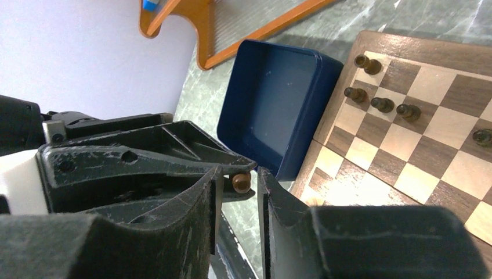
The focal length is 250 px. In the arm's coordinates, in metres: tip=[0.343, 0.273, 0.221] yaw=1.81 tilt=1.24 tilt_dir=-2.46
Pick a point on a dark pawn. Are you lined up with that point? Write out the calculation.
Dark pawn: pixel (383, 104)
Spot straight below the gripper: (383, 172)
Gap right in the picture ≈ 0.013 m
Gap up in the picture ≈ 0.068 m
Picture right, in the arm's axes = (cos(yaw), sin(yaw)) = (cos(1.81), sin(1.81)) = (-0.237, 0.972)
Picture up, in the arm's axes = (-sin(yaw), cos(yaw)) = (-0.972, -0.237)
Move = gap right * picture right + gap up * picture up = 0.013 * (-0.237, 0.972) + 0.068 * (-0.972, -0.237) = (-0.069, -0.003) m
Goal = tip + move = (0.343, 0.273) + (-0.069, -0.003) = (0.274, 0.270) m
Length of the move = sqrt((-0.069)^2 + (-0.003)^2) = 0.069 m
Lined up (within 0.02 m)? 0.069 >= 0.02, so no
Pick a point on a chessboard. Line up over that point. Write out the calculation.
Chessboard: pixel (386, 159)
Spot straight below the gripper: (383, 172)
Gap right in the picture ≈ 0.004 m
Gap up in the picture ≈ 0.013 m
Picture right, in the arm's axes = (cos(yaw), sin(yaw)) = (cos(1.81), sin(1.81)) = (-0.237, 0.972)
Picture up, in the arm's axes = (-sin(yaw), cos(yaw)) = (-0.972, -0.237)
Move = gap right * picture right + gap up * picture up = 0.004 * (-0.237, 0.972) + 0.013 * (-0.972, -0.237) = (-0.014, 0.001) m
Goal = tip + move = (0.343, 0.273) + (-0.014, 0.001) = (0.329, 0.274) m
Length of the move = sqrt((-0.014)^2 + 0.001^2) = 0.014 m
Lined up before moving (within 0.02 m)? 0.014 < 0.02, so yes
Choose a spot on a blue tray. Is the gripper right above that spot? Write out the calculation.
Blue tray: pixel (284, 75)
Spot straight below the gripper: (383, 172)
Gap right in the picture ≈ -0.158 m
Gap up in the picture ≈ 0.164 m
Picture right, in the arm's axes = (cos(yaw), sin(yaw)) = (cos(1.81), sin(1.81)) = (-0.237, 0.972)
Picture up, in the arm's axes = (-sin(yaw), cos(yaw)) = (-0.972, -0.237)
Move = gap right * picture right + gap up * picture up = -0.158 * (-0.237, 0.972) + 0.164 * (-0.972, -0.237) = (-0.122, -0.192) m
Goal = tip + move = (0.343, 0.273) + (-0.122, -0.192) = (0.221, 0.081) m
Length of the move = sqrt((-0.122)^2 + (-0.192)^2) = 0.227 m
Lined up (within 0.02 m)? 0.227 >= 0.02, so no
